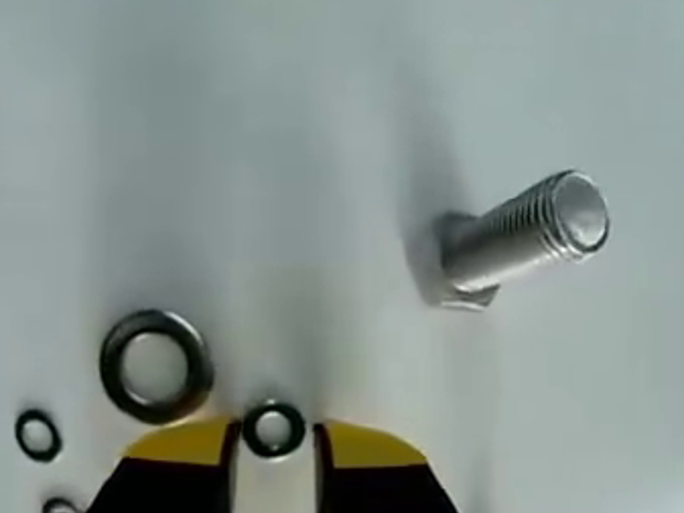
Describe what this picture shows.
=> A gripper with yellow and black fingers is around a small metal ring on a pale surface, with other rings and a standing bolt nearby.
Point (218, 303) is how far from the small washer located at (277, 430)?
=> about 45 millimeters
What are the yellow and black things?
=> The gripper's fingers
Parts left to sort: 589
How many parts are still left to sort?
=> 589 parts
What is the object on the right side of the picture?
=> It is a silver metal bolt standing on its head.
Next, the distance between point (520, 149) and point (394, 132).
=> about 55 millimeters
